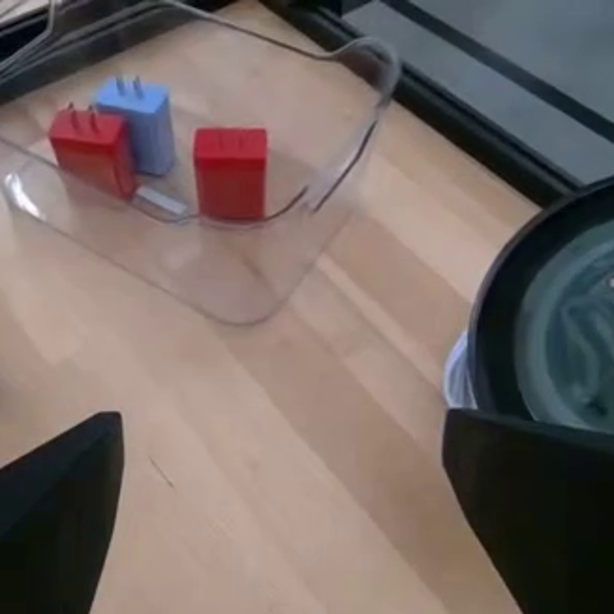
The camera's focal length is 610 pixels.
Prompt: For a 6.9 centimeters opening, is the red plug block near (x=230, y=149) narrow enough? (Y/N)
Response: Y

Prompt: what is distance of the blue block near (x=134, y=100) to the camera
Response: 40.4 centimeters

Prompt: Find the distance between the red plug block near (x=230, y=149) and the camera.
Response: 37.6 centimeters

